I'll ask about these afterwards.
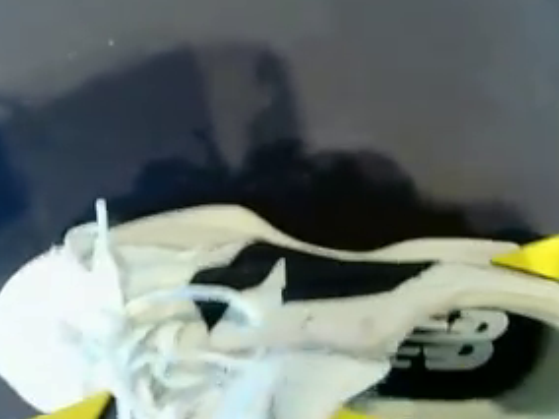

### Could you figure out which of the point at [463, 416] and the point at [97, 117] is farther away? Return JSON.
{"answer": "point at [97, 117]"}

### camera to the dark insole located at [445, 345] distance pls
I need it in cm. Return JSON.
{"answer_cm": 17.3}

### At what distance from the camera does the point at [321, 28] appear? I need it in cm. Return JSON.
{"answer_cm": 20.9}

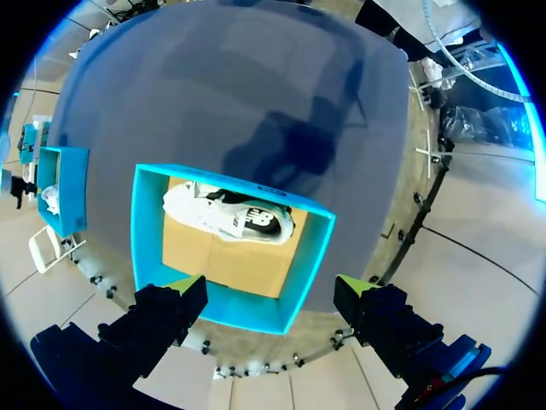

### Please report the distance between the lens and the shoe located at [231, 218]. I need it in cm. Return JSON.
{"answer_cm": 31.8}

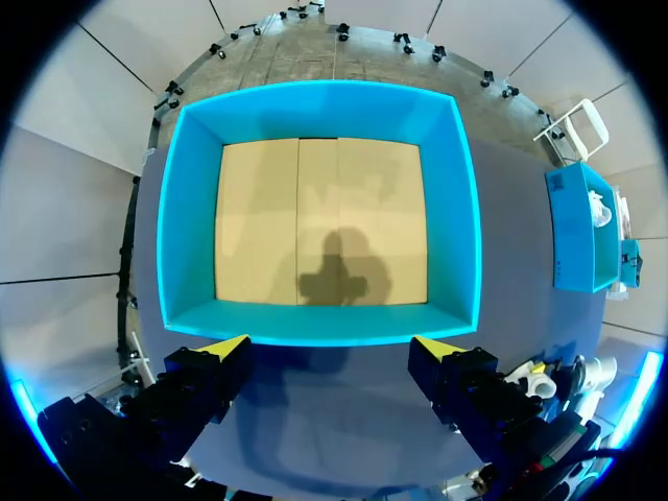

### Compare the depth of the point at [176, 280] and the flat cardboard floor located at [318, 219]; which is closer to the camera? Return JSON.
{"answer": "point at [176, 280]"}

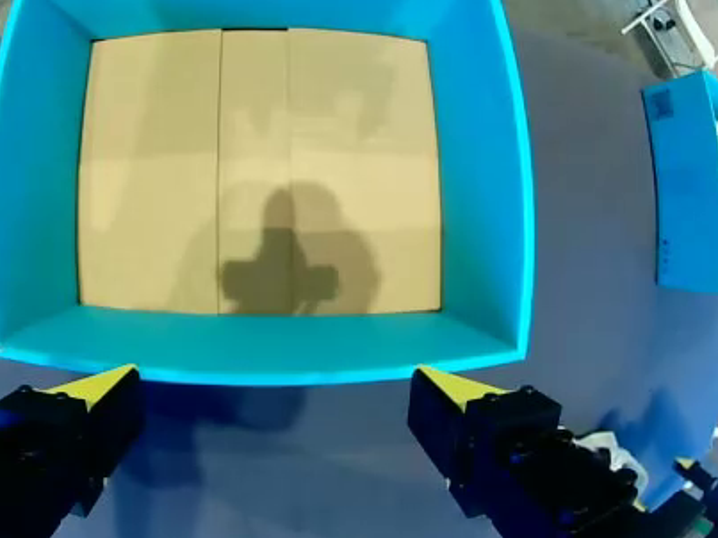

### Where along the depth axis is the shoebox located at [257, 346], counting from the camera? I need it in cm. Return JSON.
{"answer_cm": 25.0}

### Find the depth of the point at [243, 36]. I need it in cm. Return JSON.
{"answer_cm": 30.2}

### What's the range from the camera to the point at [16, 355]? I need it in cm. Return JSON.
{"answer_cm": 16.8}

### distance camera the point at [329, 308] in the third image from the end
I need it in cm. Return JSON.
{"answer_cm": 50.4}

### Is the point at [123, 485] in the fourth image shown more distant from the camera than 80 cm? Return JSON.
{"answer": false}

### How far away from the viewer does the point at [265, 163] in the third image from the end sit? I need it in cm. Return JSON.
{"answer_cm": 40.5}

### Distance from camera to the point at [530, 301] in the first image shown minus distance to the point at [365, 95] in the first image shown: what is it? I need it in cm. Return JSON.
{"answer_cm": -7.7}

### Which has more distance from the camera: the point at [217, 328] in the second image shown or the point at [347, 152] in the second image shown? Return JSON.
{"answer": "point at [217, 328] in the second image shown"}

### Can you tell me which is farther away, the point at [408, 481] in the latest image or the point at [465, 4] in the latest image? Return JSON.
{"answer": "point at [408, 481] in the latest image"}

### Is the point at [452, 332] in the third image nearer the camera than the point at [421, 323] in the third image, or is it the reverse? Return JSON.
{"answer": "point at [452, 332] in the third image"}

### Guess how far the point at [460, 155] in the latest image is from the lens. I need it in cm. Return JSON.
{"answer_cm": 31.5}

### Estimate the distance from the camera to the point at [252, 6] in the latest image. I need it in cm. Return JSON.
{"answer_cm": 26.5}

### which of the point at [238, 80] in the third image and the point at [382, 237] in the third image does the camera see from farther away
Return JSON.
{"answer": "point at [238, 80] in the third image"}

